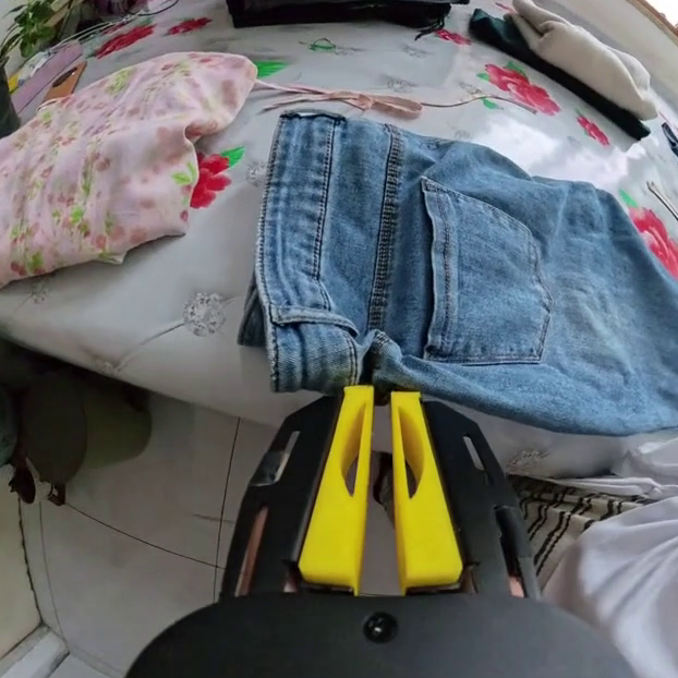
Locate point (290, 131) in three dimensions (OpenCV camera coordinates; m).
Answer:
(-0.040, -0.152, 0.201)

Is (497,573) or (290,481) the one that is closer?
(497,573)

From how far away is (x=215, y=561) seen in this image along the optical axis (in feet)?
2.677

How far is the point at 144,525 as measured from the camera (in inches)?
32.37

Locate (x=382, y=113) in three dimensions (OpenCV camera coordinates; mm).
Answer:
(37, -251, 294)

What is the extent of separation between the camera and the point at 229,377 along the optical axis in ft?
0.706

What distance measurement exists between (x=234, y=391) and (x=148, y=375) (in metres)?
0.076

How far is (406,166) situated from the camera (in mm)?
212

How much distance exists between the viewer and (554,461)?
220mm

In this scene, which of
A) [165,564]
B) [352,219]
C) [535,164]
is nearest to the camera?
[352,219]

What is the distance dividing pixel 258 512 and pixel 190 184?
0.803 ft

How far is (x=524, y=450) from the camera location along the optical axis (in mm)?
217

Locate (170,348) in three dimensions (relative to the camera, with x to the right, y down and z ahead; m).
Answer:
(-0.125, 0.003, 0.213)

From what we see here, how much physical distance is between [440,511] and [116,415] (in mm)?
963

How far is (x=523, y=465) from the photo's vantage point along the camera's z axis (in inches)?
8.84

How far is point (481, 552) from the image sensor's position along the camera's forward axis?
0.053 meters

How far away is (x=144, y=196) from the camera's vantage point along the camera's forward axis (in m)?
0.195

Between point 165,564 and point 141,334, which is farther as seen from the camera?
point 165,564

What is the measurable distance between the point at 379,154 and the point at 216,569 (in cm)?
116.1

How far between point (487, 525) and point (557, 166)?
453 mm

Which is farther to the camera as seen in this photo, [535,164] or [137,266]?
[535,164]

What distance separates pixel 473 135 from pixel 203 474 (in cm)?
109.8

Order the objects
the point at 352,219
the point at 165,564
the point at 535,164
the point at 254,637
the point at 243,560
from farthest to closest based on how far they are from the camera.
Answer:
1. the point at 165,564
2. the point at 535,164
3. the point at 352,219
4. the point at 243,560
5. the point at 254,637
